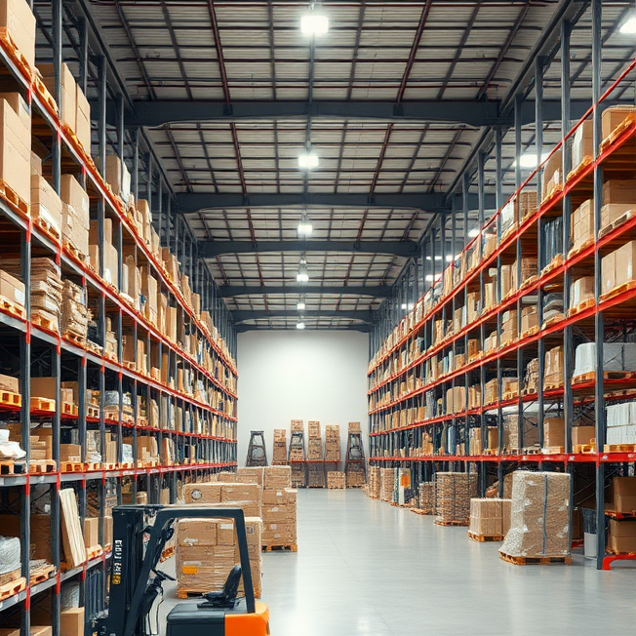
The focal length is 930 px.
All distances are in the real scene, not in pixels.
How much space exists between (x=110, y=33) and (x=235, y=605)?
10524 millimetres

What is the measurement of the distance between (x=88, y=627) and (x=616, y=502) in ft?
28.5

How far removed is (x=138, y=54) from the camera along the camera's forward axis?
15.1m

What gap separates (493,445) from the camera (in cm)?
1807

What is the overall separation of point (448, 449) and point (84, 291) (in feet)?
47.6

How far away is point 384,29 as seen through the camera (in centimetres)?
1452

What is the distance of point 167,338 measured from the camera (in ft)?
54.1

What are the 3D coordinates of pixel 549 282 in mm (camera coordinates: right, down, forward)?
(3541, -536, 14410)

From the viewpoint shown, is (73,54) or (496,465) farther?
(496,465)

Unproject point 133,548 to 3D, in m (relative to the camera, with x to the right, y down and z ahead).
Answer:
(-1.20, 1.50, 5.97)

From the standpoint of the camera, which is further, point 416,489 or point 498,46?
point 416,489

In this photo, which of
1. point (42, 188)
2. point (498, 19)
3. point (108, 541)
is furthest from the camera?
point (498, 19)

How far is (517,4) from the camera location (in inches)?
544

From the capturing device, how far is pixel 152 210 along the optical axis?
21618mm

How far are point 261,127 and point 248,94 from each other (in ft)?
6.18

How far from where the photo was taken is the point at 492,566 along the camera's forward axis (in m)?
12.8

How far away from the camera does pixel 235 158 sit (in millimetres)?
20670

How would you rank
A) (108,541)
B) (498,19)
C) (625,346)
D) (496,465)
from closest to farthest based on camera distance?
(108,541) → (625,346) → (498,19) → (496,465)

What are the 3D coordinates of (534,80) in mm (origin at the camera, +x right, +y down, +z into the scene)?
(3676, -4028, 16284)

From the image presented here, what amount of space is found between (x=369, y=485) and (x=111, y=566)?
3212 cm

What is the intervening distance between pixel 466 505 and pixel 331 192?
8.35 metres

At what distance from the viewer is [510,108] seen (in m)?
17.2
